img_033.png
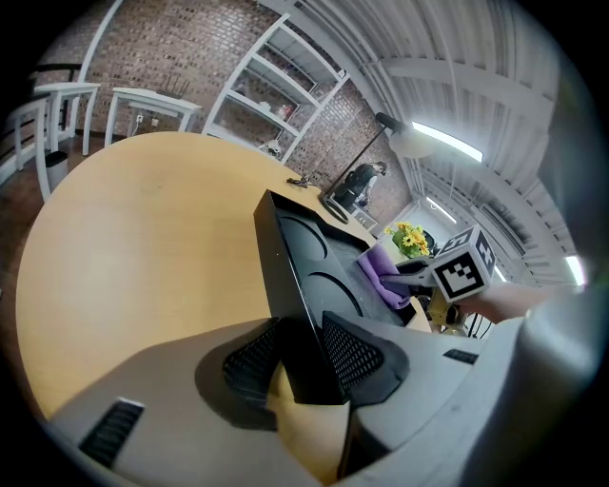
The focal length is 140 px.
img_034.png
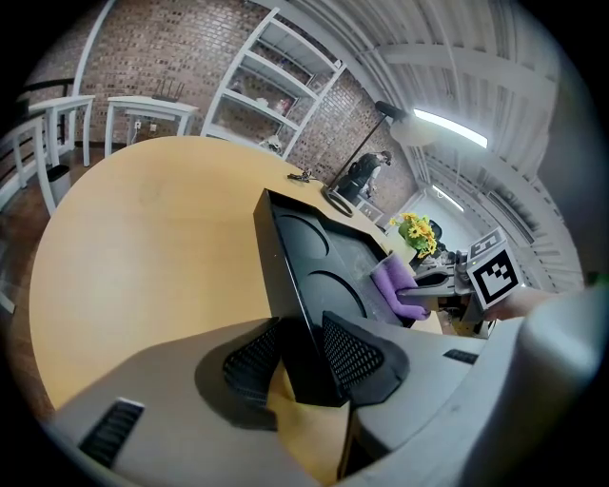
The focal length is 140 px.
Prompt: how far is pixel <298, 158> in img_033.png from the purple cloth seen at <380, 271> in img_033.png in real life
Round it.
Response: Around 2.45m.

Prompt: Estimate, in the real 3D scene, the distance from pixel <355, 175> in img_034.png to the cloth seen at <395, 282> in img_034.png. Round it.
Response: I get 2.50m.

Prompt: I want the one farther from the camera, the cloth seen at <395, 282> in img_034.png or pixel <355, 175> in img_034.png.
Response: The more distant is pixel <355, 175> in img_034.png.

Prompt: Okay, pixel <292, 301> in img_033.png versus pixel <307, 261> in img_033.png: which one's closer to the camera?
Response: That would be pixel <292, 301> in img_033.png.

